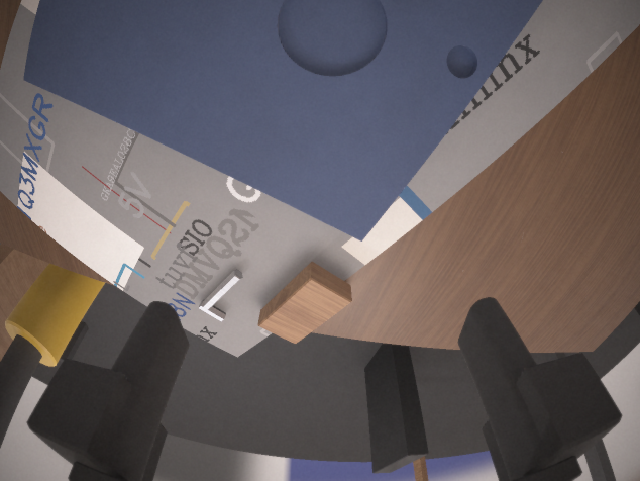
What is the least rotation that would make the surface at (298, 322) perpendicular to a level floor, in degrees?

90

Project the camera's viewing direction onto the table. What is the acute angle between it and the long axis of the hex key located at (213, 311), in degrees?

42

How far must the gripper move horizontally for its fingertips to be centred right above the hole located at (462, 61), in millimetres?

95

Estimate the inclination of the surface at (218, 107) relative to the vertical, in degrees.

90

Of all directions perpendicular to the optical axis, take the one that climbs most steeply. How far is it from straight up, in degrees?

54

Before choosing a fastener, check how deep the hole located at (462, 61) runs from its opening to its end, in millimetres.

4

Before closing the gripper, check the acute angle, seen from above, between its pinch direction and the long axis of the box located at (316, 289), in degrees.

50

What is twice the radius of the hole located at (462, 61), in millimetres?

14

